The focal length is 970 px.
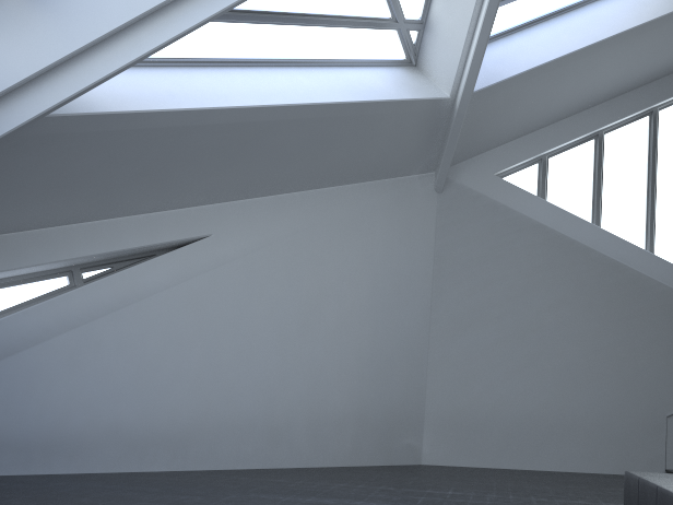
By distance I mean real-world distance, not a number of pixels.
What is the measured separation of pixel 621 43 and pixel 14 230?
40.8ft

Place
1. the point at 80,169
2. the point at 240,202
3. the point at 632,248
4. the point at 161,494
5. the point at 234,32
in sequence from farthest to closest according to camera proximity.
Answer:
1. the point at 632,248
2. the point at 240,202
3. the point at 234,32
4. the point at 80,169
5. the point at 161,494

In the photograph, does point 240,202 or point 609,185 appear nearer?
point 240,202

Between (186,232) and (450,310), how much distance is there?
22.1 ft

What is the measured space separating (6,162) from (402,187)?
8776 millimetres

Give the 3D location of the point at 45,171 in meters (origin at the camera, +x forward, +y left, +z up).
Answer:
(12.77, 3.72, 1.04)

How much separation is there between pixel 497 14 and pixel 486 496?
9811 millimetres

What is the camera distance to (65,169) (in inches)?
512

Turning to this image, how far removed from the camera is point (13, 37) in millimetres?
11269

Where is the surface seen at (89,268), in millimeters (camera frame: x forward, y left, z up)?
(14486, 3606, -237)

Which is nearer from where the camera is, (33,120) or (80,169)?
(33,120)

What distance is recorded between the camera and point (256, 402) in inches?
627

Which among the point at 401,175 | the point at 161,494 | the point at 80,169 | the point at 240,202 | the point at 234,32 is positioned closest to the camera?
the point at 161,494

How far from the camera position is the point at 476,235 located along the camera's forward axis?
2008cm

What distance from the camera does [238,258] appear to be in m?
15.8

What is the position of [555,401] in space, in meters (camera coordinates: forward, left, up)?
(19.80, -4.55, -3.10)

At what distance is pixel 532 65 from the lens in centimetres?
1884

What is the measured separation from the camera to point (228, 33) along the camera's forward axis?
14835 millimetres

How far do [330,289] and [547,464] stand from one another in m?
6.17

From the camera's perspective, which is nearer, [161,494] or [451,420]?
[161,494]

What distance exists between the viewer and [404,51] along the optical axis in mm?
18167

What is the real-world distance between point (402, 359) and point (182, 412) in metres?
5.54

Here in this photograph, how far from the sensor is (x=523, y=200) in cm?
2031
